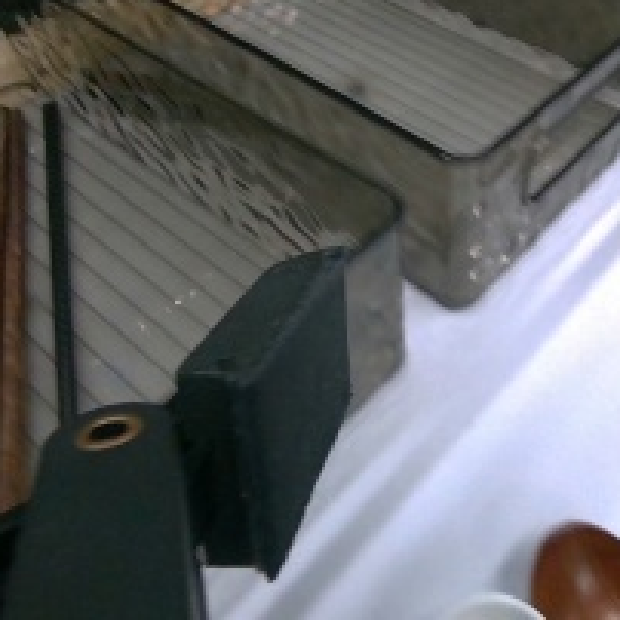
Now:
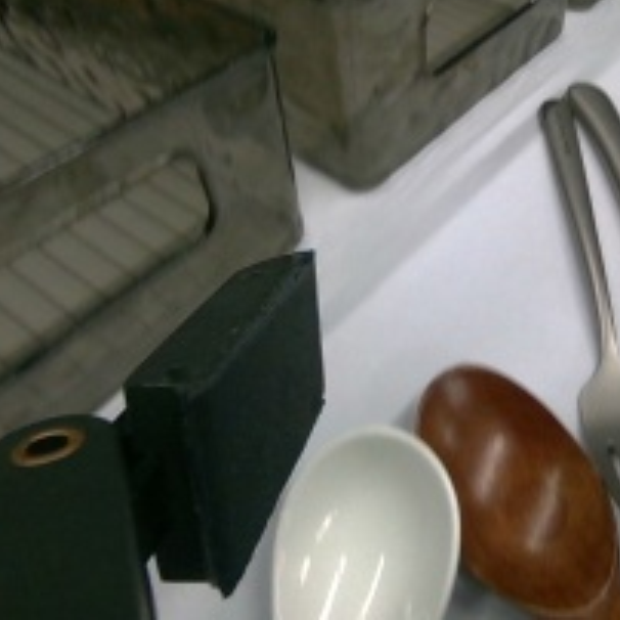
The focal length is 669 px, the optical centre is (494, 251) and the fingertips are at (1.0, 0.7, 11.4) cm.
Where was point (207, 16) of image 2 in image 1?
[334, 176]
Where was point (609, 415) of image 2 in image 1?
out of view
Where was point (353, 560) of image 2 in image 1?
out of view
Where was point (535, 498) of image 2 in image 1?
out of view
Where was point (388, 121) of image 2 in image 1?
[488, 242]
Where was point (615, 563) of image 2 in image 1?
out of view
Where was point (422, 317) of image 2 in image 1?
[522, 452]
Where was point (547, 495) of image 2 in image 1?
out of view
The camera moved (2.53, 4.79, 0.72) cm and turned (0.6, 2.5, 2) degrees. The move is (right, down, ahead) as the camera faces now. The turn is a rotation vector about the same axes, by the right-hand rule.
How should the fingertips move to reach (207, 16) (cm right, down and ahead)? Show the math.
Match in image 1: (334, 176)
Lens distortion: small
Without the rotation = (334, 176) rotated by (-0.6, -2.5, -2) degrees = (301, 188)
Shift in y = 188 - 16 = 172 px
Pixels from centre = 188 - 251 = -63 px
Depth = (focal length * move down - pixels from centre * move ahead) / shift = (669 * 4.79 - (-63) * 0.72) / 172 = (3204.51 - (-45.36)) / 172 = 3249.87 / 172 = 18.9 cm
Right of the camera = (x - centre x) * depth / focal length = (207 - 494) * 18.9 / 669 = -8.1 cm
Down from the camera = (y - centre y) * depth / focal length = (16 - 251) * 18.9 / 669 = -6.6 cm
From the fingertips = (right, down, depth) - fingertips = (-8.1, -6.6, 18.9) - (1.0, 0.7, 11.4) = (-9.1, -7.3, 7.5) cm
Would closing now pinch that exact spot? no
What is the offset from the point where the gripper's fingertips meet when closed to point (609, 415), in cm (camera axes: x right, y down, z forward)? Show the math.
Match in image 1: out of view, so can't triangulate
Depth ≈ 19.3 cm
Right of the camera = (x - centre x) * depth / focal length = (609 - 494) * 19.3 / 669 = 3.3 cm
Down from the camera = (y - centre y) * depth / focal length = (415 - 251) * 19.3 / 669 = 4.7 cm
From the fingertips = (right, down, depth) - fingertips = (3.3, 4.7, 19.3) - (1.0, 0.7, 11.4) = (2.3, 4.0, 7.9) cm
Would closing now pinch that exact spot? no
